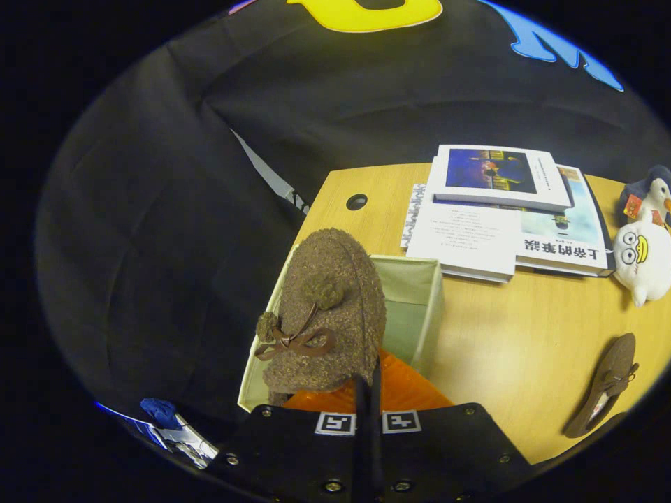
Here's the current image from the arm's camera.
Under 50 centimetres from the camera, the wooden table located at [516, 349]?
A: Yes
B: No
A
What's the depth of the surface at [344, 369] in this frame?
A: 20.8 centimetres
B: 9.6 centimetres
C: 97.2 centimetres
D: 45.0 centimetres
B
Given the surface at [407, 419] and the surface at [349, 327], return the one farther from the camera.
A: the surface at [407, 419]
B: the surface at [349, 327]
B
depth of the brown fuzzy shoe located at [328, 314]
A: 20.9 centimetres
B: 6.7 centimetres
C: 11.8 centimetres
C
